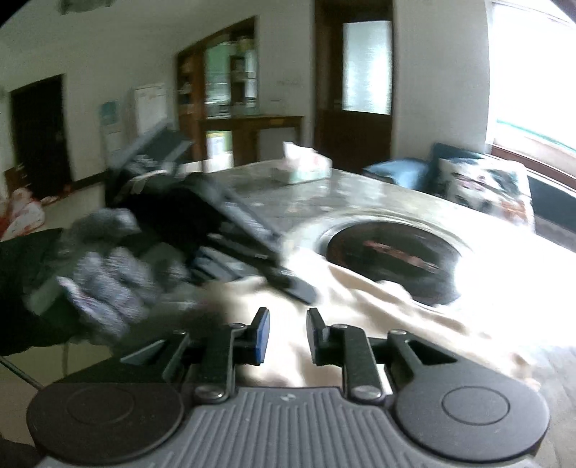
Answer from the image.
* **the tissue box @ 302,166 depth (from camera):** 62 centimetres.
* **estimated 3D distance, the tissue box @ 302,166 to the spot at pixel 512,220:** 130 centimetres.
* **depth of the spot at pixel 383,310:** 23 centimetres.
* **estimated depth of the cloth @ 360,306:** 24 centimetres.
* **the spot at pixel 244,147 vs the spot at pixel 432,249 nearer camera:** The spot at pixel 432,249.
* **greater camera distance (the spot at pixel 373,190, the spot at pixel 91,165):** The spot at pixel 91,165.
